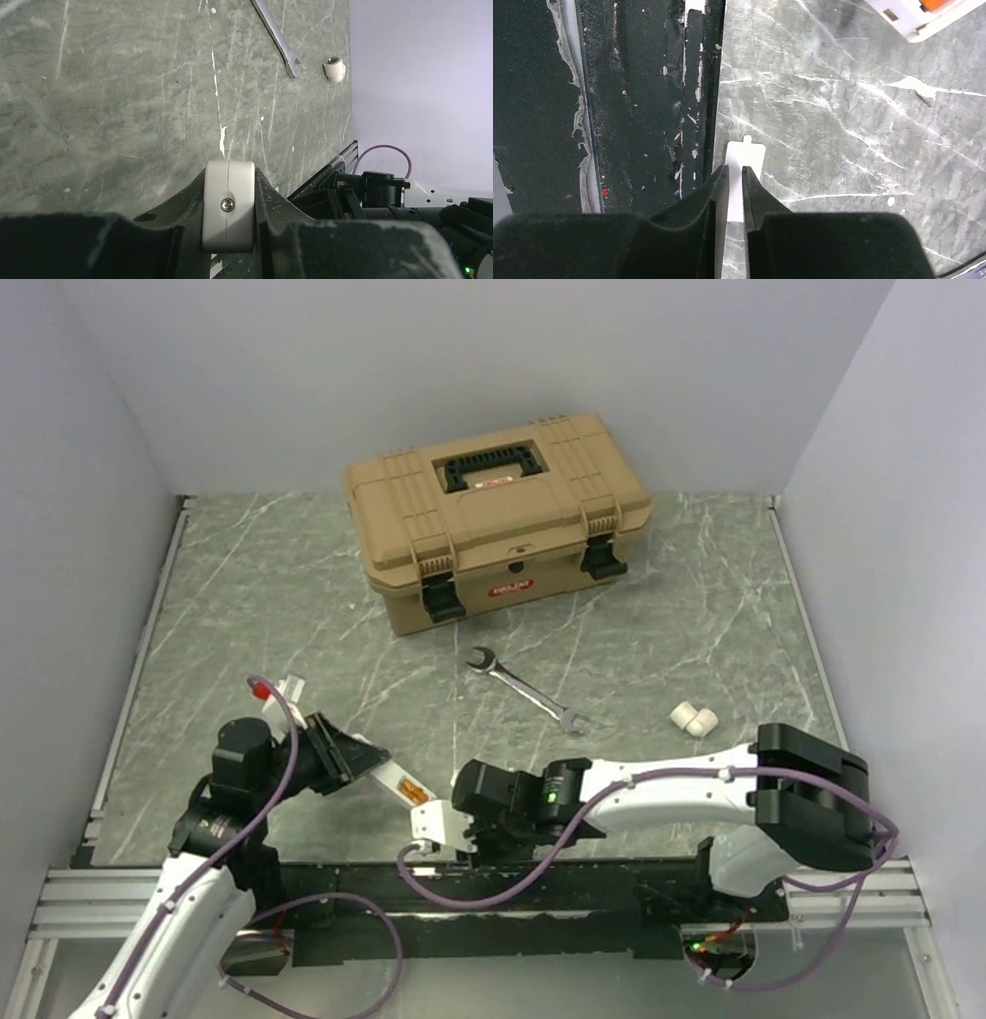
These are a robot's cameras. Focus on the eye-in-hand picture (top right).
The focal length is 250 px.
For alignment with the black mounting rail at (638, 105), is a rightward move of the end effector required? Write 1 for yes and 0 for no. 0
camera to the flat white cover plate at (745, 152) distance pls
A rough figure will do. 6 in.
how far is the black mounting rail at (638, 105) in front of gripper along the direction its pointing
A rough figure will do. 1 in.
